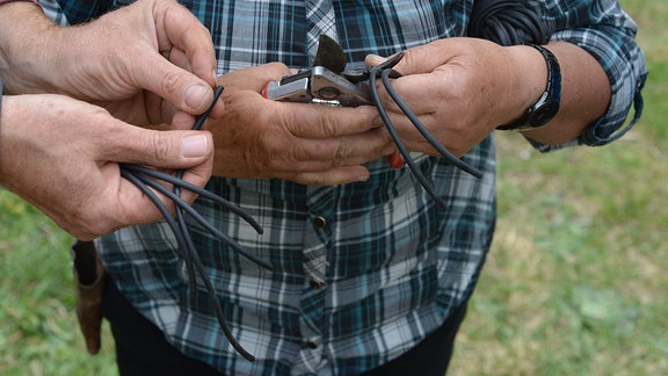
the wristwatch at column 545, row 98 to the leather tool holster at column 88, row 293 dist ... 42.9 centimeters
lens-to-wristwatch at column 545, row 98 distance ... 80.7 centimeters
